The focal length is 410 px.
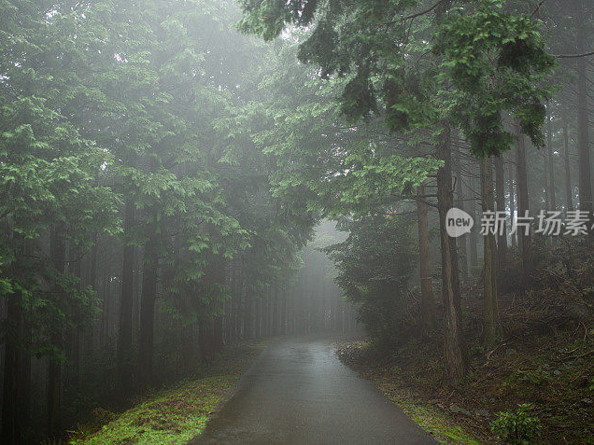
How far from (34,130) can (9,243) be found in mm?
2740

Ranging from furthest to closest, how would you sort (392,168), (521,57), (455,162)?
(455,162), (392,168), (521,57)

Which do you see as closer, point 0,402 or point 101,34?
point 101,34

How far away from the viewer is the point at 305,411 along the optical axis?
26.8 ft

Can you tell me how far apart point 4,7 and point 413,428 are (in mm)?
12531

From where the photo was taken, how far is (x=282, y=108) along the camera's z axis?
13258 mm

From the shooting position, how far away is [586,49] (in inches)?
688

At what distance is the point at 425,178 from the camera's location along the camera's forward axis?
9.51 meters

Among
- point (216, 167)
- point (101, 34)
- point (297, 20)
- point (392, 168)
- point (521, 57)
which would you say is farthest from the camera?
point (216, 167)

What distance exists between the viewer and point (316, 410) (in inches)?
325

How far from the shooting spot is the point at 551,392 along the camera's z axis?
7.54 metres

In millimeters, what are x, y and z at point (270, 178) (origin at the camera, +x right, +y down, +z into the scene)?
(-883, -1439, 13482)

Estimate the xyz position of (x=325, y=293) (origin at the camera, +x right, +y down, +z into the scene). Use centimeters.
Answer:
(410, 1034, 6024)

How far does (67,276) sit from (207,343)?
8.95 metres

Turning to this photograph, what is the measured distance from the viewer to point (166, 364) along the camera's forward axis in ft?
60.1

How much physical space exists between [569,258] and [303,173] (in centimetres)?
961

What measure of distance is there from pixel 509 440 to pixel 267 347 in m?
20.3

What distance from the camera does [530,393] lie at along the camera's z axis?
781 centimetres

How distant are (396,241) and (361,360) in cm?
522

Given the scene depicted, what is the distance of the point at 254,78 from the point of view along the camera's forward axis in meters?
18.8

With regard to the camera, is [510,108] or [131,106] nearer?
[510,108]

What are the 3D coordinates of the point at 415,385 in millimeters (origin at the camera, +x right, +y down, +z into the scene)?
(3071, 4266, 10895)
